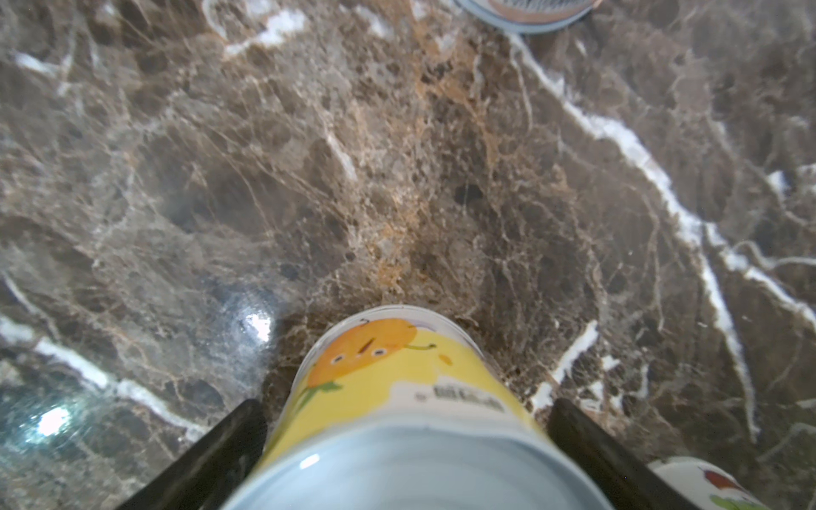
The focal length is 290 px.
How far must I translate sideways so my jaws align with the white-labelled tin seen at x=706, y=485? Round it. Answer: 11 cm right
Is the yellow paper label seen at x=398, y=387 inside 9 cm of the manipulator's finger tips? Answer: yes
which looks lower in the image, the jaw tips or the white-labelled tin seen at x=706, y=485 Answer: the white-labelled tin seen at x=706, y=485
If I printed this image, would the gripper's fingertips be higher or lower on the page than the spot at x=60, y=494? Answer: higher
